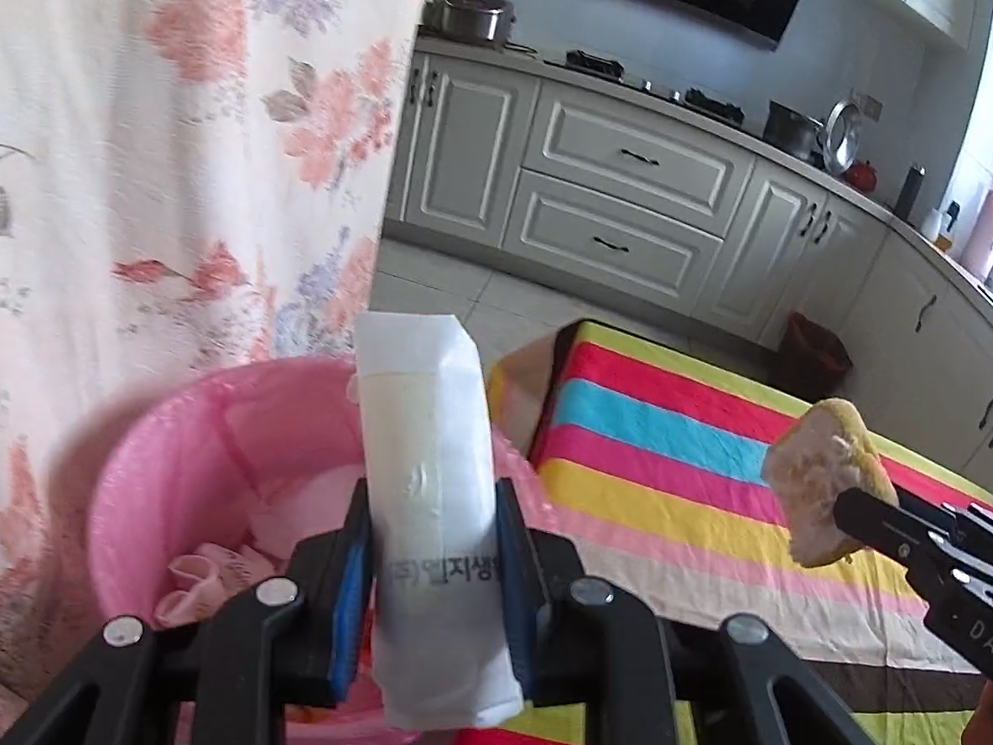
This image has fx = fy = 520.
- If this photo were rotated 180 degrees, would the pink bag at <244, 435> end up right of centre?
= yes
- Were the sponge exchanged with an item placed at the very middle of the picture, in which direction, right or left, would the item be carried?
= right
